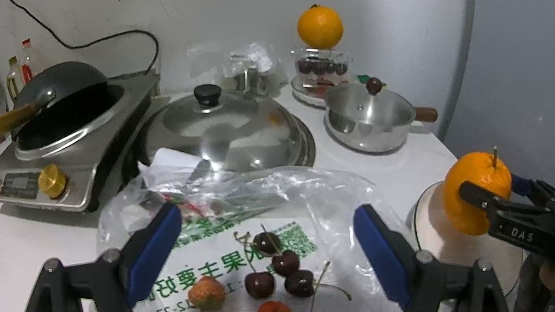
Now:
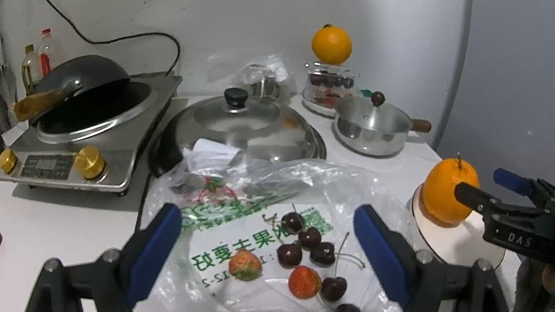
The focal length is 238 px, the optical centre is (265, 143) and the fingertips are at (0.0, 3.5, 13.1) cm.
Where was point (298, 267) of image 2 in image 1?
[267, 300]
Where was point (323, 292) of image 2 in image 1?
out of view
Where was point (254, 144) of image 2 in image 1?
[235, 146]
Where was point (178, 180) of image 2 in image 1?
[137, 198]
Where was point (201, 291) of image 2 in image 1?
out of view
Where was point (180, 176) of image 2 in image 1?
[137, 193]
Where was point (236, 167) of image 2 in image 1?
[198, 181]
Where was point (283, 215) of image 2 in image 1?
[255, 235]
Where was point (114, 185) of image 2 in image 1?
[75, 205]
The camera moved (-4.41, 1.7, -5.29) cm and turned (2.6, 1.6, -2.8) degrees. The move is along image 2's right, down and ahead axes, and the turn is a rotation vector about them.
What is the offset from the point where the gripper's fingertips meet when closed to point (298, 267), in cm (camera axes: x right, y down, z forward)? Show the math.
Match in image 1: (267, 300)
Lens distortion: too large to triangulate
Depth ≈ 20.7 cm
Right of the camera ≈ 3.1 cm
Down from the camera ≈ 12.1 cm
From the fingertips = (right, down, depth) − fingertips = (3.1, 12.1, 20.7) − (0.0, 3.5, 13.1) = (3.1, 8.6, 7.6) cm
Between the fingers? no
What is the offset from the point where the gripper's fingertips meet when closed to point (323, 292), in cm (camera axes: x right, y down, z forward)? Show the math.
Match in image 1: out of view, so can't triangulate
Depth ≈ 19.6 cm
Right of the camera ≈ 5.7 cm
Down from the camera ≈ 14.8 cm
From the fingertips = (right, down, depth) − fingertips = (5.7, 14.8, 19.6) − (0.0, 3.5, 13.1) = (5.7, 11.3, 6.5) cm
Between the fingers? no
